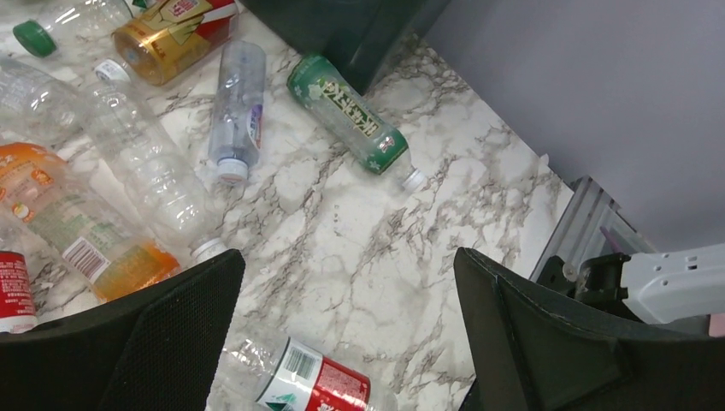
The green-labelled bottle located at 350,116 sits 46.7 centimetres from the camera.
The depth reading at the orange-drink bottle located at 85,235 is 30.4 centimetres.
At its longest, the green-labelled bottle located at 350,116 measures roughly 21.6 centimetres.
